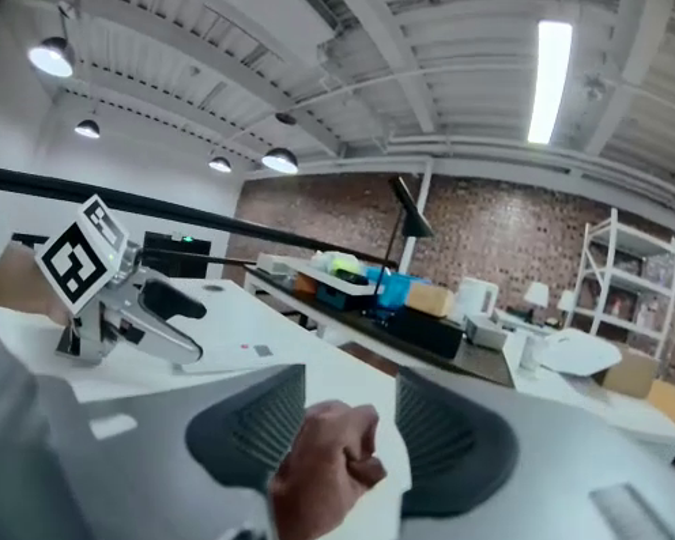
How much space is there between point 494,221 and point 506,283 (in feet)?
2.559

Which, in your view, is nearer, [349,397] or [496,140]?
[349,397]

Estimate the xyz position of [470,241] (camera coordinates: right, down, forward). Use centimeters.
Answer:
(165.7, -35.9, 226.8)

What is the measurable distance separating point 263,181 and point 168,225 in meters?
2.875

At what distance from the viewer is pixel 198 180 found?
14.506ft

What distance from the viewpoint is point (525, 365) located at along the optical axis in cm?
40.8

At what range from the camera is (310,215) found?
396.7 centimetres

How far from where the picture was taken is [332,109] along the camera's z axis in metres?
2.582

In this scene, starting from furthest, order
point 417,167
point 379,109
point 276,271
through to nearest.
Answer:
point 417,167 > point 379,109 > point 276,271

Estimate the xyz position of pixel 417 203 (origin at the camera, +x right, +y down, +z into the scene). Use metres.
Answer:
(1.137, -0.960, 2.737)

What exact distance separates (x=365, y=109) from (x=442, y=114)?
38.62 inches

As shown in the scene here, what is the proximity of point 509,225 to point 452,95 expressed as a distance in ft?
5.395

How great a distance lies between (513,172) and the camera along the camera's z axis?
6.327 feet

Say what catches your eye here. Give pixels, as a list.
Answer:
- brown cloth (319,475)

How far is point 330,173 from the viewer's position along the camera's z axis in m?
3.796

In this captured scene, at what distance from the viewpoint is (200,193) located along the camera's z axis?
4.573 m

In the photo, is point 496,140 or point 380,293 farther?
point 496,140

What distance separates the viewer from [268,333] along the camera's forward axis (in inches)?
15.41
